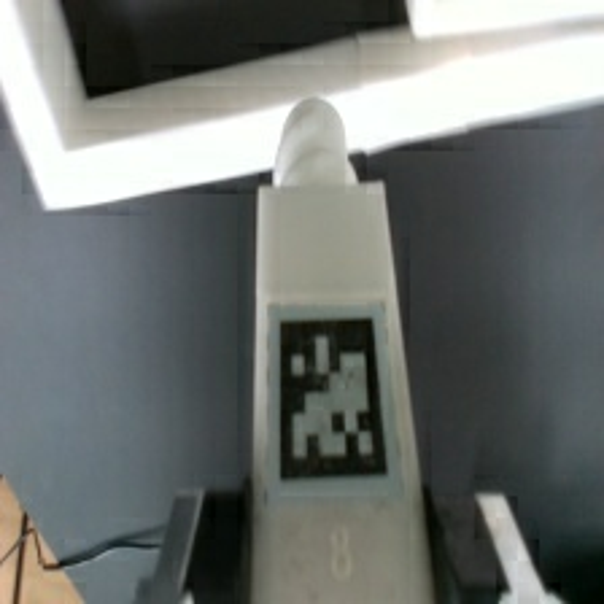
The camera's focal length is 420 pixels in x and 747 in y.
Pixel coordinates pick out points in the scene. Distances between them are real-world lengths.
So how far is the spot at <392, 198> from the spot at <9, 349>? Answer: ~28.5 cm
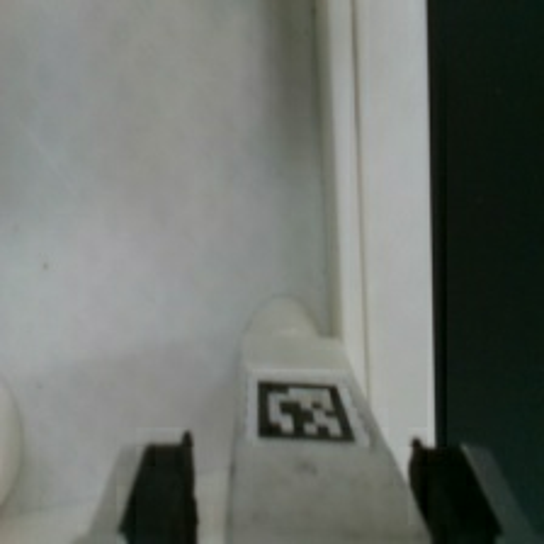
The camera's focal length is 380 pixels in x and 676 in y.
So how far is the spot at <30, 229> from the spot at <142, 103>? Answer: ~4.8 cm
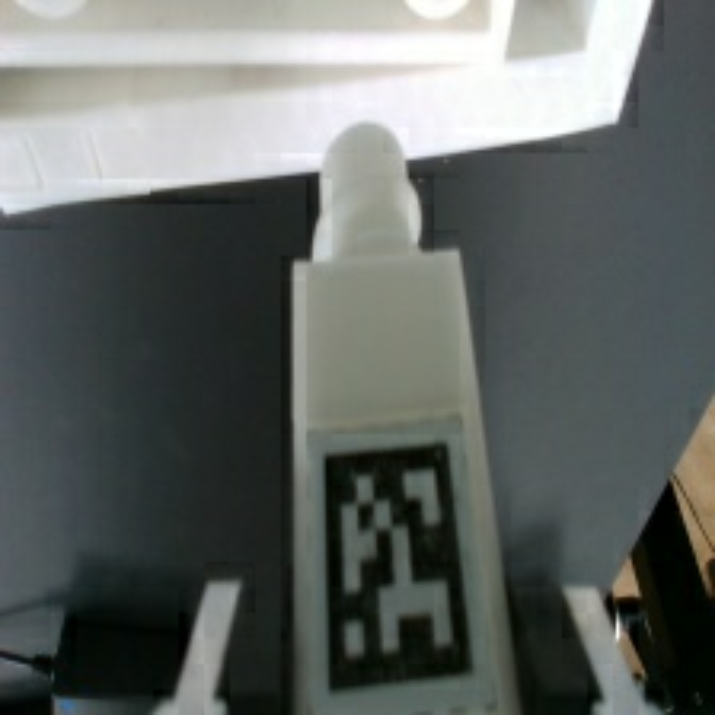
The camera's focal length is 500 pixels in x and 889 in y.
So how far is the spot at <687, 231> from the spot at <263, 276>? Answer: ~21.7 cm
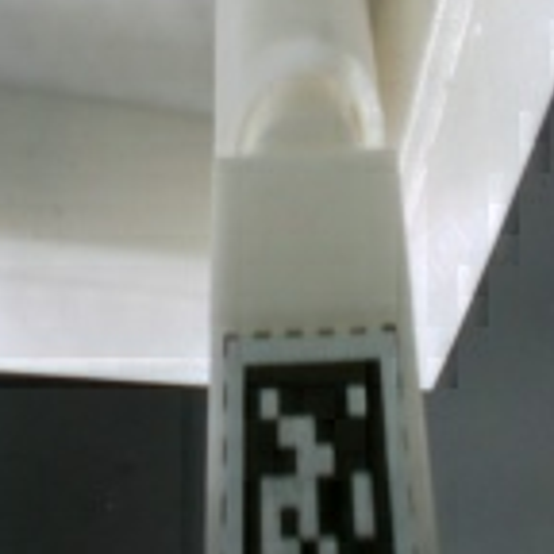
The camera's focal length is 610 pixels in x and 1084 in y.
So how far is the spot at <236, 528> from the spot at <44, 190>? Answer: ~7.9 cm
